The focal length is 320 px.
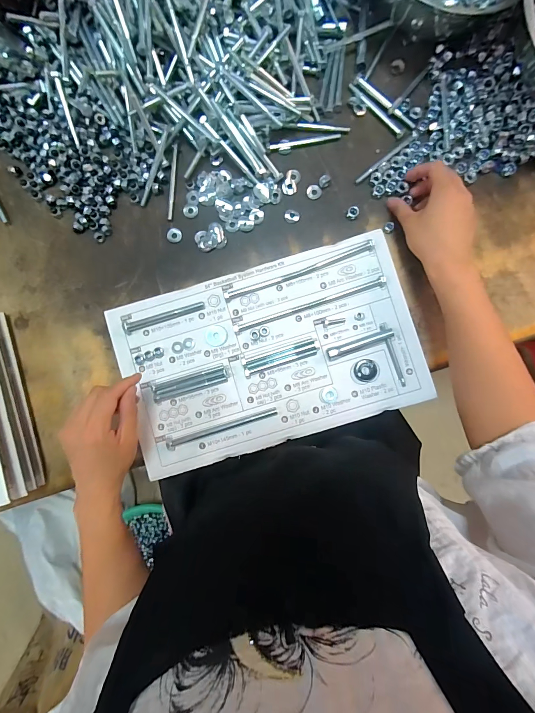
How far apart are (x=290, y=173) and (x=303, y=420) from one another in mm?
341

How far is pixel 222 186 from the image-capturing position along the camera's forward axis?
1.467 feet

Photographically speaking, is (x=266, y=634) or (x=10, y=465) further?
(x=10, y=465)

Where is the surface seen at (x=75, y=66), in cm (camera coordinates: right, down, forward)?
(-25.4, -38.3, 42.6)

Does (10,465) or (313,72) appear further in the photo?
(313,72)

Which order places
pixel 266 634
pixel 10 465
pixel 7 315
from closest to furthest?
pixel 266 634 < pixel 10 465 < pixel 7 315

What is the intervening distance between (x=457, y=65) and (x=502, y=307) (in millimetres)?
347

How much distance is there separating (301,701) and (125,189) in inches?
21.28

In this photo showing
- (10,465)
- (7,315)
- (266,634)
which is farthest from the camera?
(7,315)

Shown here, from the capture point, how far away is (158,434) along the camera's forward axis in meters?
0.435

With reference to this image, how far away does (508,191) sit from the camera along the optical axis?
1.458ft

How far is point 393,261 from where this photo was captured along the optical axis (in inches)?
17.34

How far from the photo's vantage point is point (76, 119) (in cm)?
43.9

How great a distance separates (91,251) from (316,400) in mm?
375

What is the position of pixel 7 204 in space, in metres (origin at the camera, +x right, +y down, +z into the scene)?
(-0.369, -0.215, 0.458)

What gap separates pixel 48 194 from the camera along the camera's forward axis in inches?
17.84

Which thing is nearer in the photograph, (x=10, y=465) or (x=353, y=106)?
(x=10, y=465)

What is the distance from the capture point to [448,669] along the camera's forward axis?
15.5 centimetres

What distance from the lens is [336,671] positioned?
0.164 meters

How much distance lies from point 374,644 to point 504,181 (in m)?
0.551

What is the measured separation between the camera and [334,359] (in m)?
0.435

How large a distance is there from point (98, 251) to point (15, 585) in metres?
1.534

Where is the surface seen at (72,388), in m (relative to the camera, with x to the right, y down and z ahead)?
(-0.270, 0.045, 0.447)
